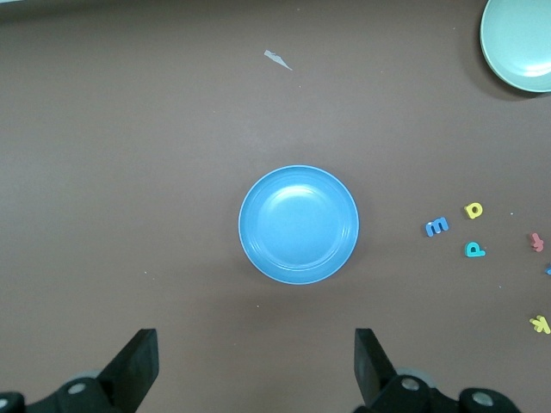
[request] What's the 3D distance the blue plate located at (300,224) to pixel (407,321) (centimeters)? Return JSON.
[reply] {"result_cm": 25.7}
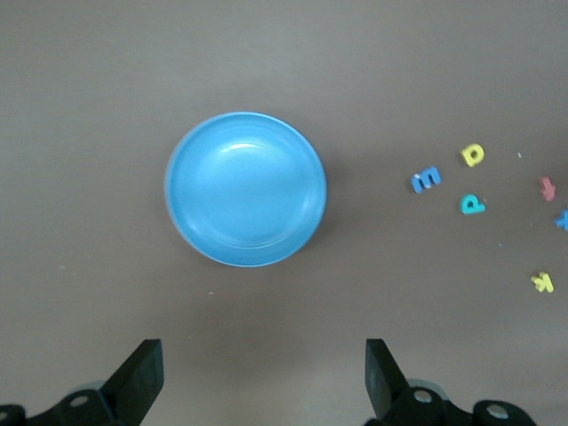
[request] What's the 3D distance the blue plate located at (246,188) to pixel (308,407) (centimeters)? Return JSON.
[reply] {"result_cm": 37.7}
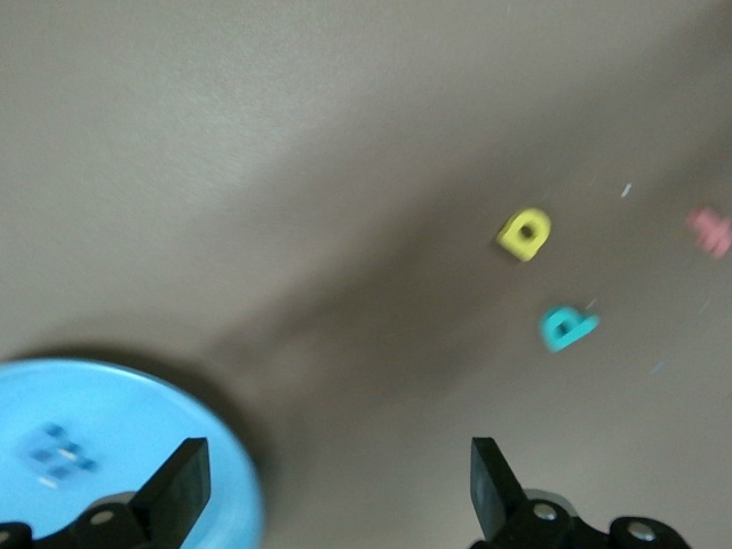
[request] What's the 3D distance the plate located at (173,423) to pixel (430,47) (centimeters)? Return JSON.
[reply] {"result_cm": 25.3}
